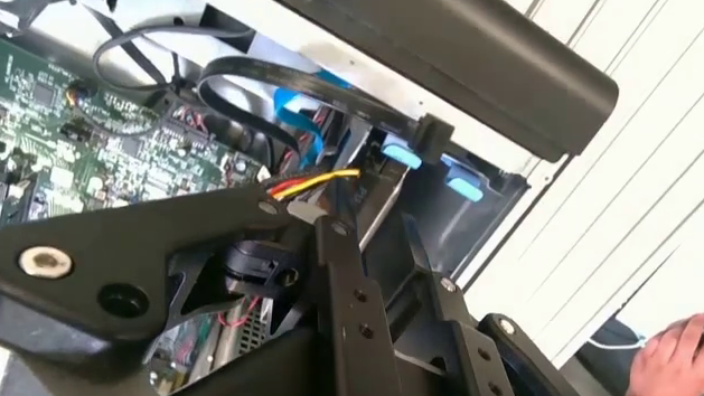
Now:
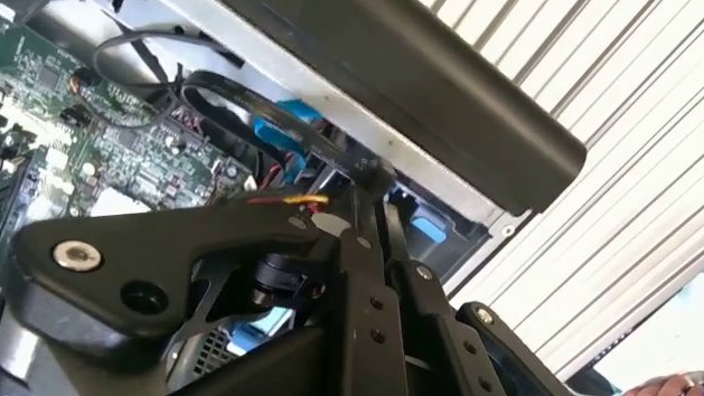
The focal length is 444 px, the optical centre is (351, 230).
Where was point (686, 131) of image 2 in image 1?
[691, 65]
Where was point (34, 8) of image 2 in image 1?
[33, 13]
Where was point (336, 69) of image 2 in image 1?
[359, 33]
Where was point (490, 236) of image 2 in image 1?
[529, 187]
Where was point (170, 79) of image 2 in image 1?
[168, 80]
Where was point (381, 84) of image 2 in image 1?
[406, 42]
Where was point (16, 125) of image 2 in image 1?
[16, 149]
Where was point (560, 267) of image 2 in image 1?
[578, 220]
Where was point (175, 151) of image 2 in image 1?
[181, 153]
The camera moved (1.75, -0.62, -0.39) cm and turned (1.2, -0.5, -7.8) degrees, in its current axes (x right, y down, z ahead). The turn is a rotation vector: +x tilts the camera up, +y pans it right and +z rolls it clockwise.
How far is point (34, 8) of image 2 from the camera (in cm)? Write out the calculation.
In image 1: (33, 13)
Lens distortion: small
Without the rotation = (33, 13) rotated by (-1.2, 0.5, 7.8) degrees = (73, -14)
Disparity in x = 73 - 34 = 39 px
Pixels from centre = 73 - 351 = -278 px
Depth = (focal length * move right - pixels from centre * move ahead) / disparity = (444 * 1.75 - (-278) * (-0.39)) / 39 = (777 - 108.42) / 39 = 668.58 / 39 = 17.1 cm
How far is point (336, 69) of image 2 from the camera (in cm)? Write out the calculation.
In image 1: (359, 33)
Lens distortion: small
Without the rotation = (359, 33) rotated by (-1.2, 0.5, 7.8) degrees = (389, 47)
Disparity in x = 389 - 336 = 53 px
Pixels from centre = 389 - 351 = 38 px
Depth = (focal length * move right - pixels from centre * move ahead) / disparity = (444 * 1.75 - 38 * (-0.39)) / 53 = (777 - (-14.82)) / 53 = 791.82 / 53 = 14.9 cm
